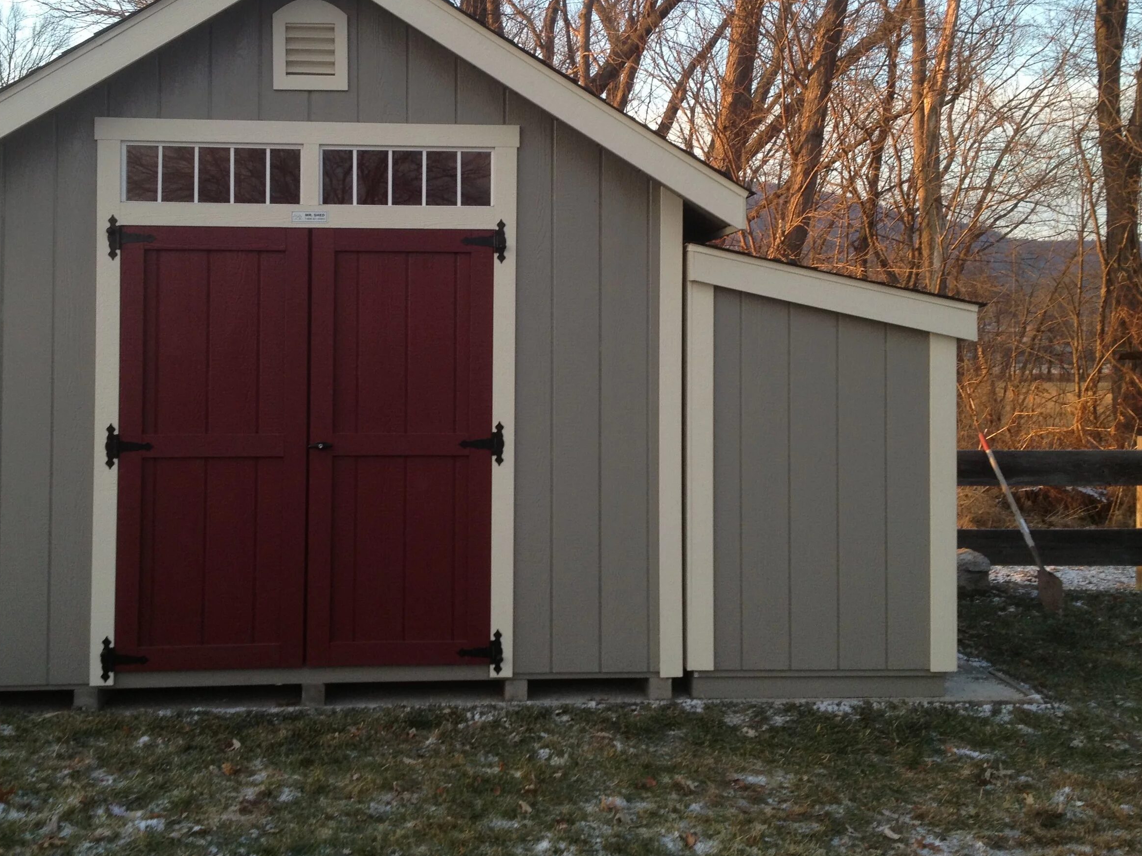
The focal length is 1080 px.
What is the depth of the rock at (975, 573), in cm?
761.7
